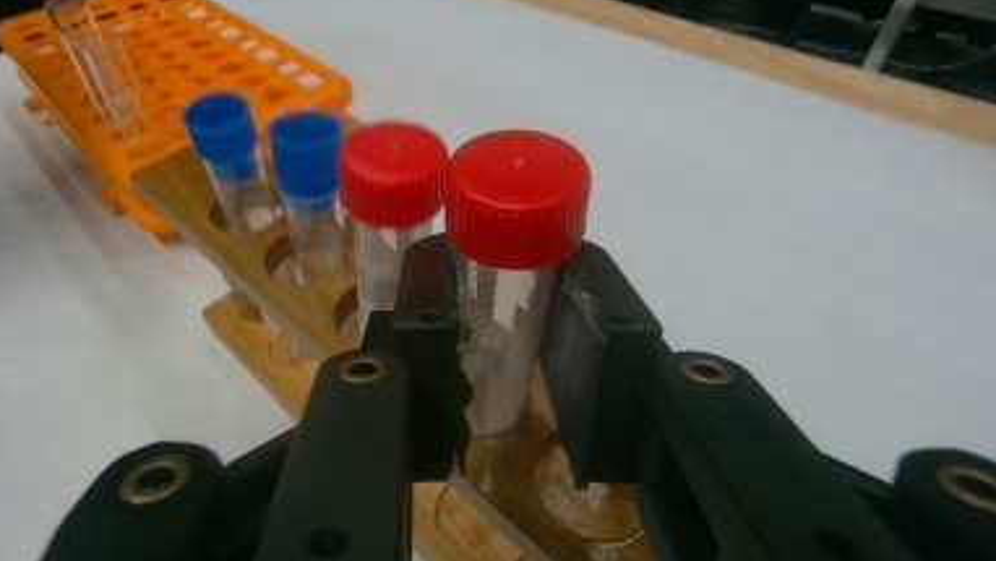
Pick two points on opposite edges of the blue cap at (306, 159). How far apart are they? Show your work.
Actual size ≈ 1.9 cm
Edge pixels: (306, 110), (306, 197)
Size in pixels = 197 − 110 = 87 px
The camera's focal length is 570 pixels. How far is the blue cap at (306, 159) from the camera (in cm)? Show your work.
Depth = focal length × actual size / size in pixels = 570 × 1.9 / 87 = 12.4 cm
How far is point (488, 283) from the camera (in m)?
0.074
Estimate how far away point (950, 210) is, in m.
0.277
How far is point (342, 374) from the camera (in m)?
0.068
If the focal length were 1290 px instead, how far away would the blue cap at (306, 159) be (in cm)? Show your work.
Depth = focal length × actual size / size in pixels = 1290 × 1.9 / 87 = 28.2 cm
